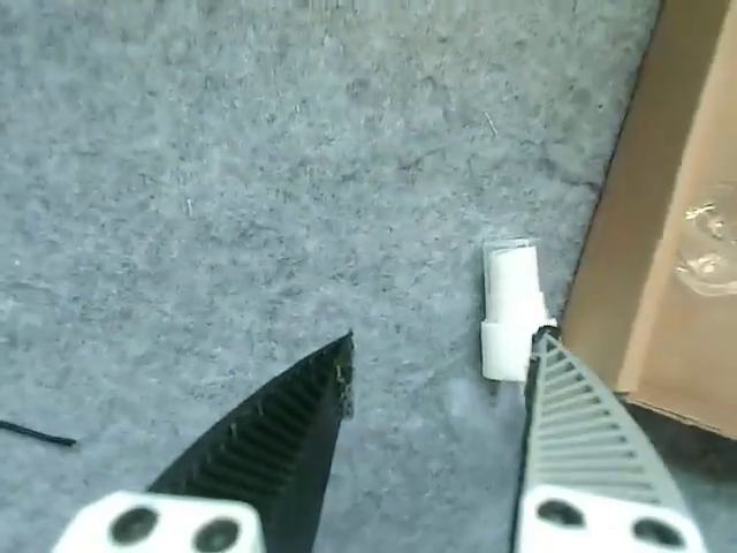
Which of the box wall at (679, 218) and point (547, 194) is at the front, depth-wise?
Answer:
The box wall at (679, 218).
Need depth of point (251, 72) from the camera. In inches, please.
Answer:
6.3in.
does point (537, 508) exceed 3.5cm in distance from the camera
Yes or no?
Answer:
Yes.
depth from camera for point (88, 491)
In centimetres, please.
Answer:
16.5cm.
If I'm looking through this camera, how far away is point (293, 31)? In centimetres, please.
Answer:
16.0cm.
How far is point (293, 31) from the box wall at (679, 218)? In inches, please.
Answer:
4.7in.
